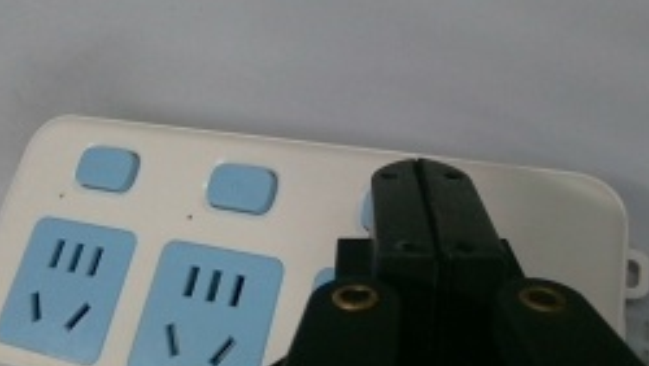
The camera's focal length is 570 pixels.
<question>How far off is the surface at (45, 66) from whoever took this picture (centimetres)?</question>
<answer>approximately 22.1 cm</answer>
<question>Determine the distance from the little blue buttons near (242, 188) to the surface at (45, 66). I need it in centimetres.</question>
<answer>approximately 12.4 cm</answer>
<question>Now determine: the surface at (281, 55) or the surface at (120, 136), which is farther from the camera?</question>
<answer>the surface at (281, 55)</answer>
